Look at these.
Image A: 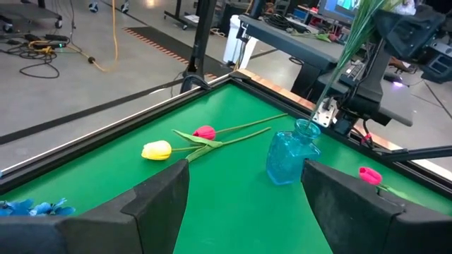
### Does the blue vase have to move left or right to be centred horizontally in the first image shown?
Left.

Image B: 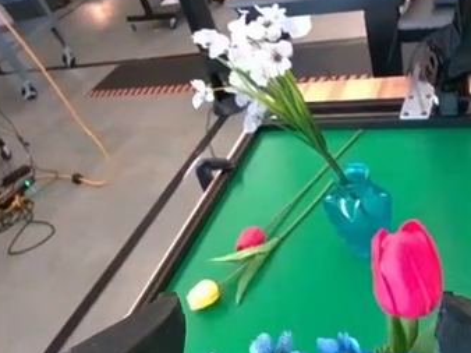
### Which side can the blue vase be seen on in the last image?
Right.

